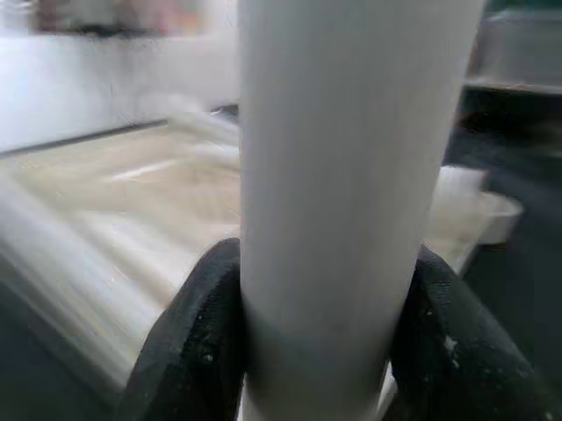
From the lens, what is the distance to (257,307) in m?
0.07

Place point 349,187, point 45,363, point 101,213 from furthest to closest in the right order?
point 101,213
point 45,363
point 349,187

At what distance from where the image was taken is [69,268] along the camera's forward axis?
21.2 centimetres

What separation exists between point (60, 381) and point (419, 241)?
0.20 meters

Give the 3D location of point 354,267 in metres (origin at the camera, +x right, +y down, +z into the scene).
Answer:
(0.012, 0.010, 0.057)

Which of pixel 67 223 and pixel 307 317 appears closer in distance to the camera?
pixel 307 317

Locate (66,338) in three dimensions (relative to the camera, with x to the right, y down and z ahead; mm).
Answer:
(-114, 71, 191)

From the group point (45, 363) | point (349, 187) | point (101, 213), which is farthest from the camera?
point (101, 213)

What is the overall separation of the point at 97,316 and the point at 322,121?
0.19 meters

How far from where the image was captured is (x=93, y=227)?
0.27 meters

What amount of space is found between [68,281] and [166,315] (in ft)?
0.57

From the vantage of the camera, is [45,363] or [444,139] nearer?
[444,139]

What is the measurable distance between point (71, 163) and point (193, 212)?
0.15m

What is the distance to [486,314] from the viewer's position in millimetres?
62

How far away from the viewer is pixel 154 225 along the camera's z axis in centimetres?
29.0

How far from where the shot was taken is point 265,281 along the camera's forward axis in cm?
6.2

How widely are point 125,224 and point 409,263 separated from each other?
26.6 cm

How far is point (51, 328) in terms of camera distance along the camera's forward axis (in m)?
0.20

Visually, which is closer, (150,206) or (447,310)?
(447,310)

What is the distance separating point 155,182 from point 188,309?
0.31 m

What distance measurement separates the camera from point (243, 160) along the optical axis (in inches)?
2.43

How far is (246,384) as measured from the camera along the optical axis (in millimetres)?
77

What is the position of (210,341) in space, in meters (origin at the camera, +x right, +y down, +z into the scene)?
(-0.012, 0.023, 0.060)
